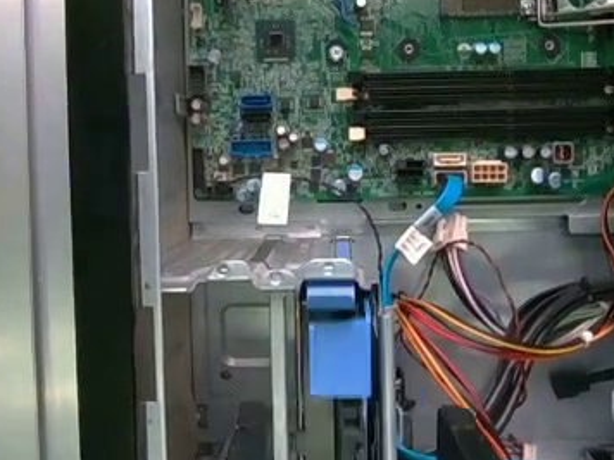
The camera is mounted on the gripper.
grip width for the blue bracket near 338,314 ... 0.022 metres
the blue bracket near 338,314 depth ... 0.231 metres
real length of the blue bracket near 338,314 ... 0.041 metres
